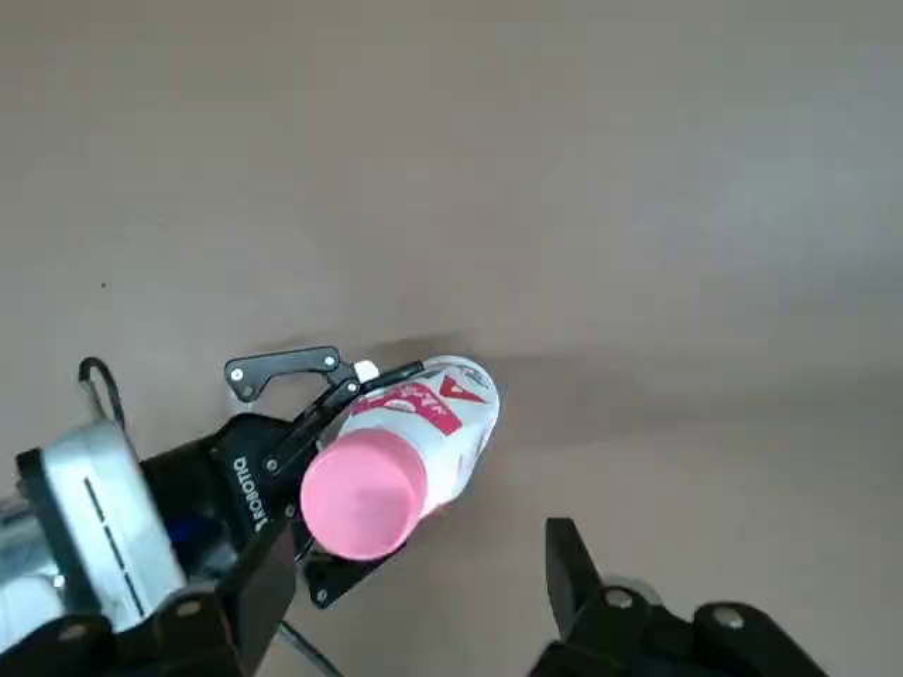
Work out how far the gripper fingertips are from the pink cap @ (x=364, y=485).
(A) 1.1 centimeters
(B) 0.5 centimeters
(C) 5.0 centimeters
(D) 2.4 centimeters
D
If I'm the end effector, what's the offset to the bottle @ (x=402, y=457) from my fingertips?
0.7 centimeters to the left, 1.6 centimeters up, 1.7 centimeters forward
